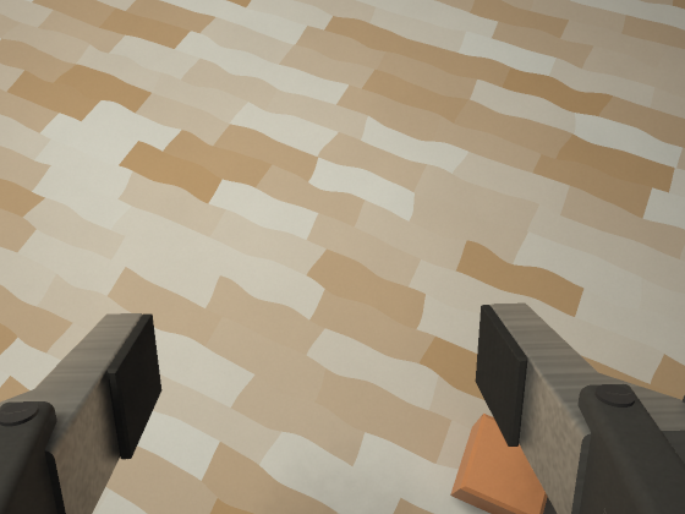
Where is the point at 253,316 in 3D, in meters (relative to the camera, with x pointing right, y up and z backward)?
(-0.035, -0.023, -0.226)

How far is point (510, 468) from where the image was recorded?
175 mm

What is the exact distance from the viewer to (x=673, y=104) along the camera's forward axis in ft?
0.873

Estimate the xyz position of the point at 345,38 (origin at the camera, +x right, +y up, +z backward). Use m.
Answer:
(0.002, 0.110, -0.293)

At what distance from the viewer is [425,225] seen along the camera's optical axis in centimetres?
24.2

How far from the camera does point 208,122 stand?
0.271 metres

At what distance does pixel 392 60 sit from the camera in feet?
0.934

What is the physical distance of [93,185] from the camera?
0.842 feet

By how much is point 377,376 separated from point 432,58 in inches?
6.34

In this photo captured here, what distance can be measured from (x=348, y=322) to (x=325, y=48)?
0.146 metres

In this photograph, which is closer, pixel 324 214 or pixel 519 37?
pixel 324 214

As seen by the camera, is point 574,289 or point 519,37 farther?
point 519,37

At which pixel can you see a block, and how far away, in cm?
(498, 477), 17.4 cm

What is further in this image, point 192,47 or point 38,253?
point 192,47

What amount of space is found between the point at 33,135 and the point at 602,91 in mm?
267

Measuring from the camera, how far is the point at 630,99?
268 millimetres

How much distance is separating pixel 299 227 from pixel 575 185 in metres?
0.118

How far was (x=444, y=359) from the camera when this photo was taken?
216mm
